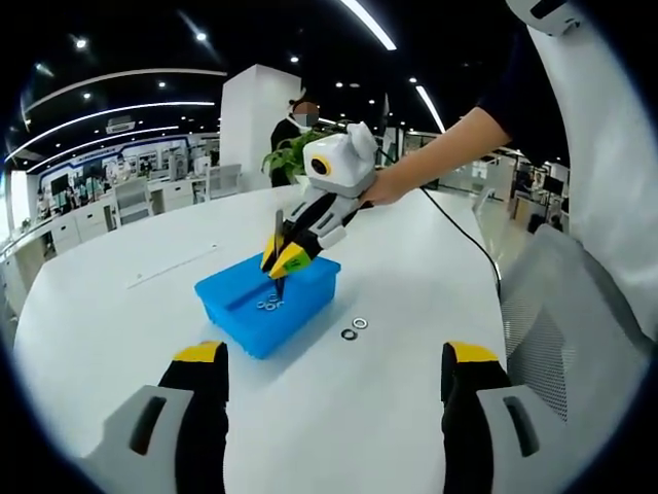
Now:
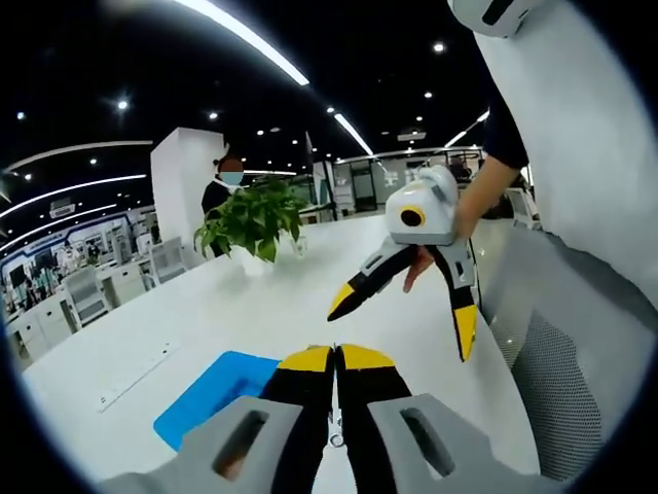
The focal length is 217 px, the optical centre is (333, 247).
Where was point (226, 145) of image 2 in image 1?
[303, 89]
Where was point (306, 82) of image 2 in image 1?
[393, 48]
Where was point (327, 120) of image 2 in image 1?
[408, 89]
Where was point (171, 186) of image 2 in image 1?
[240, 117]
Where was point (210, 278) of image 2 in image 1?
[265, 200]
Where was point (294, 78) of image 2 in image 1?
[381, 41]
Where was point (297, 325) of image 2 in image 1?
[340, 249]
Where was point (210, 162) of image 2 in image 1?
[285, 101]
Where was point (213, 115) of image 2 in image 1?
[294, 59]
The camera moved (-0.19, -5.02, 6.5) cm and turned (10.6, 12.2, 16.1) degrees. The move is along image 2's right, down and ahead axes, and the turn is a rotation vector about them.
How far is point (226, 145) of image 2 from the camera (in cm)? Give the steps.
In image 1: (303, 89)
Lens distortion: too large to triangulate
Estimated depth: about 334.5 cm
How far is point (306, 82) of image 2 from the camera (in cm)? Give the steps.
In image 1: (393, 48)
Lens distortion: too large to triangulate
Estimated depth: about 220.1 cm
